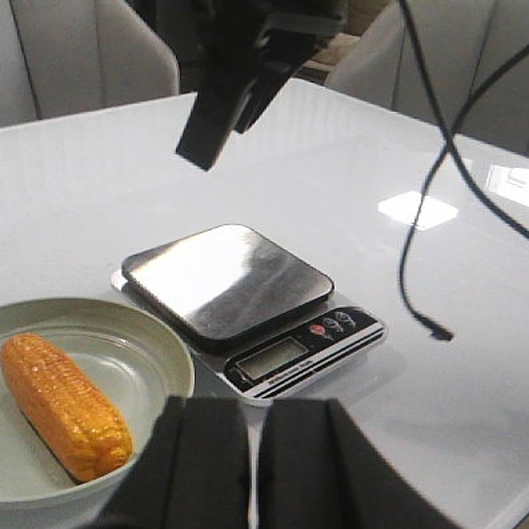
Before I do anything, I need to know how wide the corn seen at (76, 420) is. About 4.2 centimeters
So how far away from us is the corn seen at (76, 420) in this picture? About 38.6 centimeters
